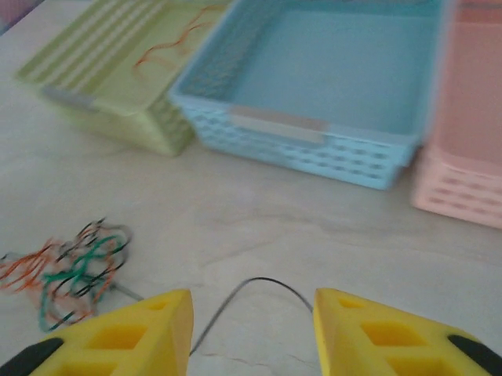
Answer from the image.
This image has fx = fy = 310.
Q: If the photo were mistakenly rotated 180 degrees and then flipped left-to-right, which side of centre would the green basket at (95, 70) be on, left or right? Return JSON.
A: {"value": "left"}
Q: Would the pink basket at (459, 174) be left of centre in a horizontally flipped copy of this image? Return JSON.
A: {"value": "yes"}
